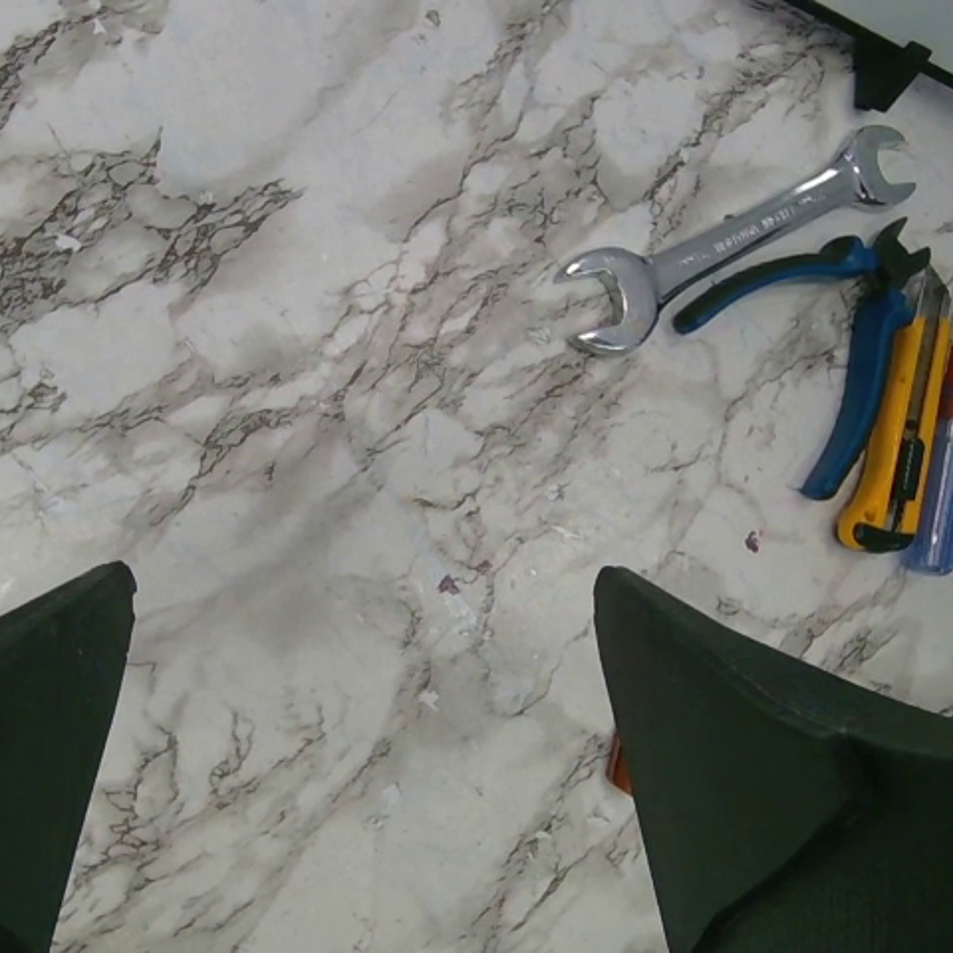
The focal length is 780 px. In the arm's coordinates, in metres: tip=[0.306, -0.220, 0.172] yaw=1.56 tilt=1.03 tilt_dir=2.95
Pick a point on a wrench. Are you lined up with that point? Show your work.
Wrench: at (644, 282)
Where the gripper would land if lowered straight down: (265, 585)
Offset right in the image ≈ 0.164 m
Offset up in the image ≈ 0.134 m
Image right, in the arm's axes = (cos(yaw), sin(yaw)) = (cos(1.56), sin(1.56)) = (0.011, 1.000)
Image up, in the arm's axes = (-sin(yaw), cos(yaw)) = (-1.000, 0.011)
Move = offset right * image right + offset up * image up = 0.164 * (0.011, 1.000) + 0.134 * (-1.000, 0.011) = (-0.132, 0.165) m
New position = tip + move = (0.306, -0.220) + (-0.132, 0.165) = (0.174, -0.055) m
Length of the move = sqrt((-0.132)^2 + 0.165^2) = 0.211 m
Lined up (within 0.02 m)? 0.211 >= 0.02, so no
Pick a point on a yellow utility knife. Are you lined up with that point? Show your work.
Yellow utility knife: at (878, 521)
Where the gripper would land if lowered straight down: (265, 585)
Offset right in the image ≈ 0.285 m
Offset up in the image ≈ 0.030 m
Image right, in the arm's axes = (cos(yaw), sin(yaw)) = (cos(1.56), sin(1.56)) = (0.011, 1.000)
Image up, in the arm's axes = (-sin(yaw), cos(yaw)) = (-1.000, 0.011)
Move = offset right * image right + offset up * image up = 0.285 * (0.011, 1.000) + 0.030 * (-1.000, 0.011) = (-0.027, 0.285) m
New position = tip + move = (0.306, -0.220) + (-0.027, 0.285) = (0.279, 0.065) m
Length of the move = sqrt((-0.027)^2 + 0.285^2) = 0.286 m
Lined up (within 0.02 m)? 0.286 >= 0.02, so no
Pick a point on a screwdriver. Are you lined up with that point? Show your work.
Screwdriver: at (936, 550)
Where the gripper would land if lowered straight down: (265, 585)
Offset right in the image ≈ 0.321 m
Offset up in the image ≈ 0.016 m
Image right, in the arm's axes = (cos(yaw), sin(yaw)) = (cos(1.56), sin(1.56)) = (0.011, 1.000)
Image up, in the arm's axes = (-sin(yaw), cos(yaw)) = (-1.000, 0.011)
Move = offset right * image right + offset up * image up = 0.321 * (0.011, 1.000) + 0.016 * (-1.000, 0.011) = (-0.012, 0.321) m
New position = tip + move = (0.306, -0.220) + (-0.012, 0.321) = (0.294, 0.101) m
Length of the move = sqrt((-0.012)^2 + 0.321^2) = 0.321 m
Lined up (within 0.02 m)? 0.321 >= 0.02, so no
